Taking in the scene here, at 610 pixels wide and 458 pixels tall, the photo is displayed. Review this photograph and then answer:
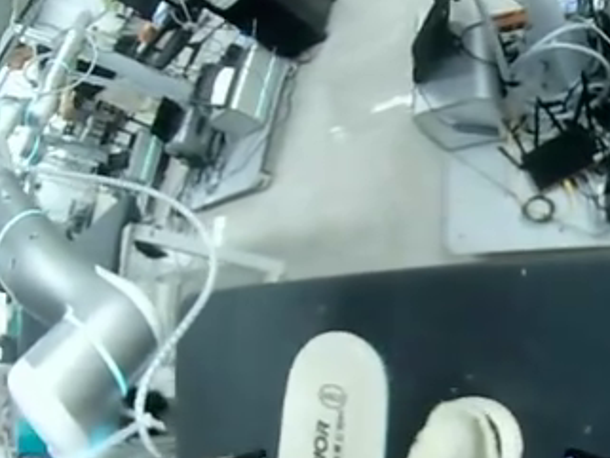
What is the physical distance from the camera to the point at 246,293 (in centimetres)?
55.6

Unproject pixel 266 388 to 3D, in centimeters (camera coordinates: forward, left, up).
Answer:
(47.5, 5.4, -19.4)

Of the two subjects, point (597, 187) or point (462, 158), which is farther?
point (462, 158)

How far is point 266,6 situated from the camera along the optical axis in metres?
1.811

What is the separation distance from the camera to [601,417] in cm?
20.8

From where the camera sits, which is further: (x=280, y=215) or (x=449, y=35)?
(x=280, y=215)

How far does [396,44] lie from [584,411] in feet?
5.576

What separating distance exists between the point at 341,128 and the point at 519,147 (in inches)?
33.33

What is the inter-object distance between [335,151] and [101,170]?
251.5 centimetres

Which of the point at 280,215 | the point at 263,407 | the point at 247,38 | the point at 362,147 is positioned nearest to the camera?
the point at 263,407

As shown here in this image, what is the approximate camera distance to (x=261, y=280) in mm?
1678

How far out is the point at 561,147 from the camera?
0.860 meters

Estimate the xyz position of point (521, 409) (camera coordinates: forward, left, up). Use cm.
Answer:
(25.5, -16.5, -13.8)

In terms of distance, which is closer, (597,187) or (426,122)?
(597,187)

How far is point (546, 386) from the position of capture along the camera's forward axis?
0.247 metres

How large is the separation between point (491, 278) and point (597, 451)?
0.554 feet

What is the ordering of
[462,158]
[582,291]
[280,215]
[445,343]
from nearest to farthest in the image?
[582,291], [445,343], [462,158], [280,215]

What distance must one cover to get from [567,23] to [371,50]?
1075 millimetres

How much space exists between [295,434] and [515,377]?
189 mm

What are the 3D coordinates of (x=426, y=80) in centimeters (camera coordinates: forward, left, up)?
(99.0, -29.4, 40.6)

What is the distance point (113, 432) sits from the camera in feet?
1.075

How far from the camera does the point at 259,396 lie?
48.3 centimetres

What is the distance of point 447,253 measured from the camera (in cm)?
113.1
